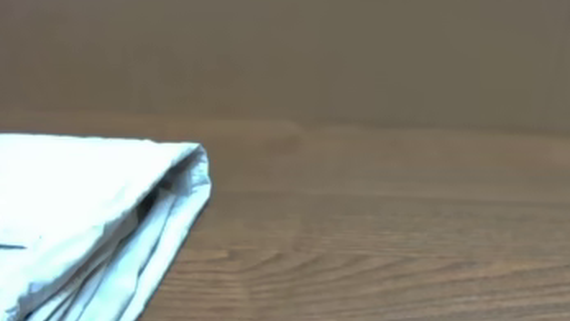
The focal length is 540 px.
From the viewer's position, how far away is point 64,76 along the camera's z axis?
2.091 ft

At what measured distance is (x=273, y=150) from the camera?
1.843 feet

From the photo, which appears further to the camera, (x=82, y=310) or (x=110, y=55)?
(x=110, y=55)

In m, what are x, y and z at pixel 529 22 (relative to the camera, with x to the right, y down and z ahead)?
(0.254, -0.145, 0.531)

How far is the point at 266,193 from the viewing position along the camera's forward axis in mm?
483

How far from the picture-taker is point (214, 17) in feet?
1.897

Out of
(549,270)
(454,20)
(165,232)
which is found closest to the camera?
(549,270)

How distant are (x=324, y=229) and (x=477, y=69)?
27.0cm

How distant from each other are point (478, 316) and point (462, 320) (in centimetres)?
1.2

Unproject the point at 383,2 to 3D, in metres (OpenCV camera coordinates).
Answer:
(0.101, -0.160, 0.545)

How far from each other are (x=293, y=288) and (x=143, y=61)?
1.146ft

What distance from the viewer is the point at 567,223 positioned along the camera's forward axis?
427 mm

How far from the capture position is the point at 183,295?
368 millimetres

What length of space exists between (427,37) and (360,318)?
33.3 cm

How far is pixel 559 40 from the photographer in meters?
0.534

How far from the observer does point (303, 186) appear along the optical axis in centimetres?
49.4

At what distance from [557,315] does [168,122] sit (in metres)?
0.451

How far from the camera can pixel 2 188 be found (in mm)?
434

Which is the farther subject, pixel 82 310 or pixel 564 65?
pixel 564 65

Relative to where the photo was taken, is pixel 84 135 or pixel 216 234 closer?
pixel 216 234

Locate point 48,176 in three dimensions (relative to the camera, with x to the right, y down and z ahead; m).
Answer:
(-0.175, 0.014, 0.438)

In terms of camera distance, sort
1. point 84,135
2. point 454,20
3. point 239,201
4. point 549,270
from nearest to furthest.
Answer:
point 549,270 → point 239,201 → point 454,20 → point 84,135

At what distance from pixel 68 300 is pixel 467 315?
9.80 inches
